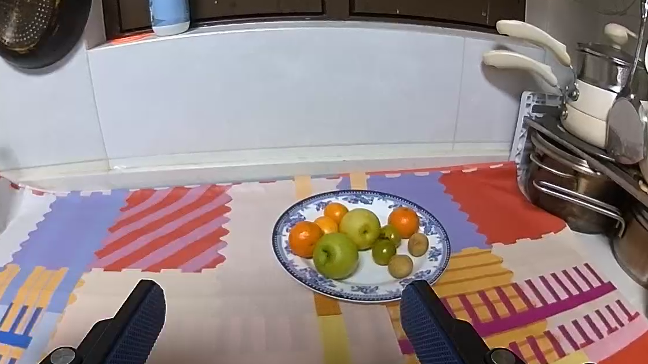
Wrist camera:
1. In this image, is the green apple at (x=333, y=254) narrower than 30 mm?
No.
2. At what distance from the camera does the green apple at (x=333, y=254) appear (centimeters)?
36.4 cm.
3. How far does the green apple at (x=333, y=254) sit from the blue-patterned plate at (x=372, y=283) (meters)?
0.054 m.
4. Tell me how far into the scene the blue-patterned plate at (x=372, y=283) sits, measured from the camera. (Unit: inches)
14.4 in.
